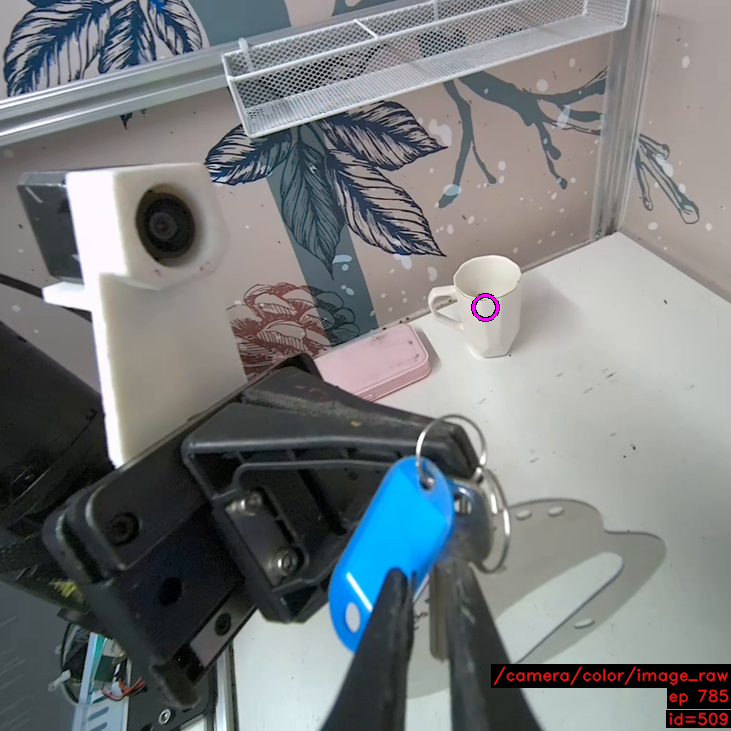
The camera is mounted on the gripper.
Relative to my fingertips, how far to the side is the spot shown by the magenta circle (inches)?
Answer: right: 2.9
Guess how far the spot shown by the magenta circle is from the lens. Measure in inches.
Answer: 20.7
